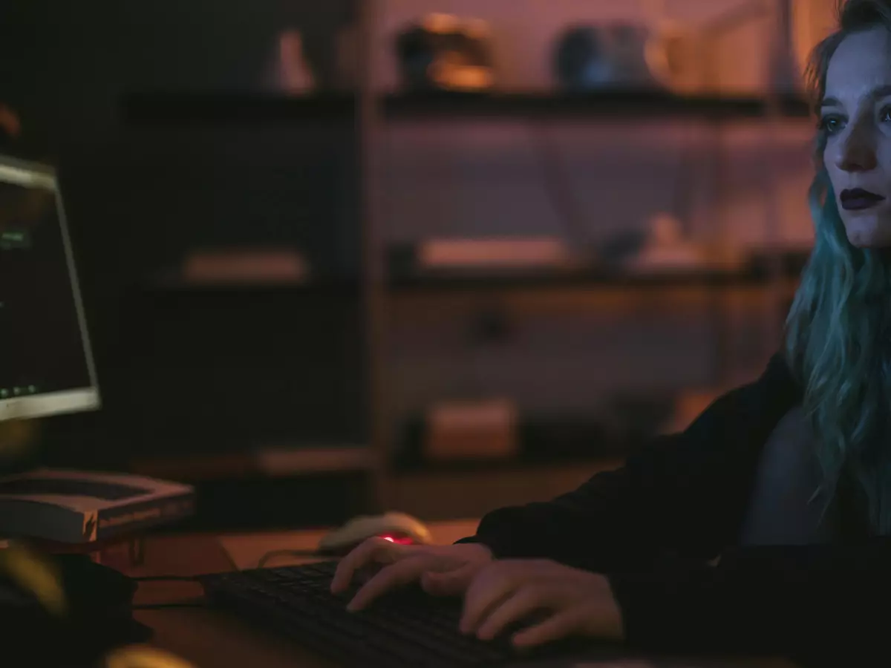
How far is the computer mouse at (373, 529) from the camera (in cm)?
109.3
